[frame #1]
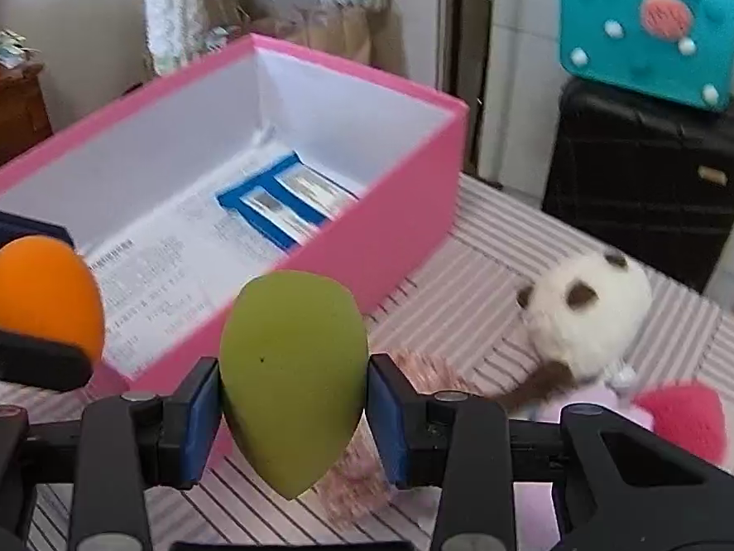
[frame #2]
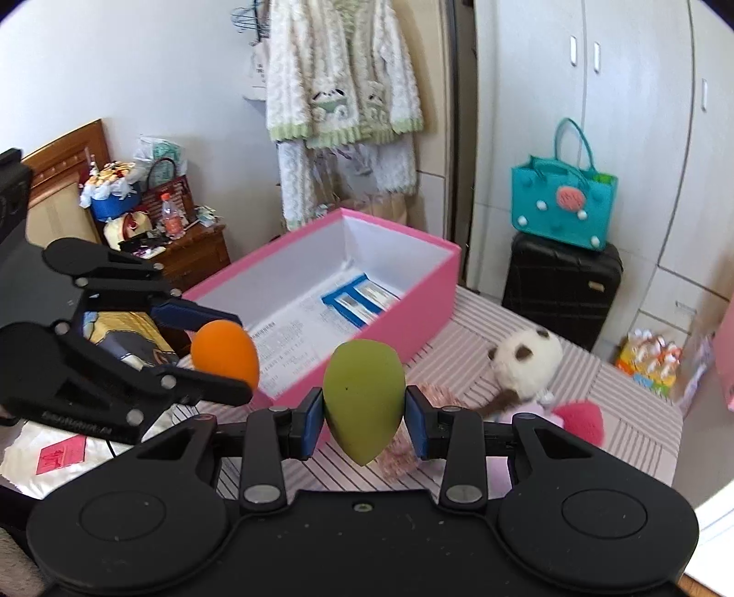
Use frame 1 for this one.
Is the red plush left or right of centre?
right
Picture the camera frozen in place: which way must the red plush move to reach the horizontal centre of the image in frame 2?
left
